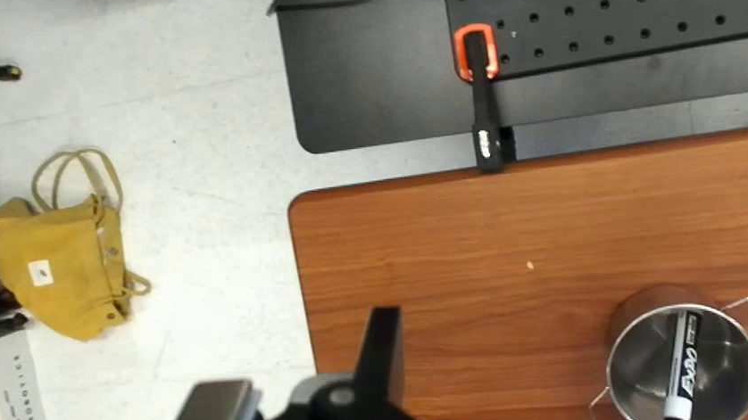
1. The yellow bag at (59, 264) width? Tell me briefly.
Width-wise, the yellow bag at (59, 264) comes in at 10.9in.
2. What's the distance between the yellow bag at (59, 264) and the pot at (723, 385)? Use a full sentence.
The vector from the yellow bag at (59, 264) to the pot at (723, 385) has a length of 56.6in.
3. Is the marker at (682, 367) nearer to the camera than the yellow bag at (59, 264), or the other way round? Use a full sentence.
The yellow bag at (59, 264) and the marker at (682, 367) differ in depth, and the closer of them is the marker.
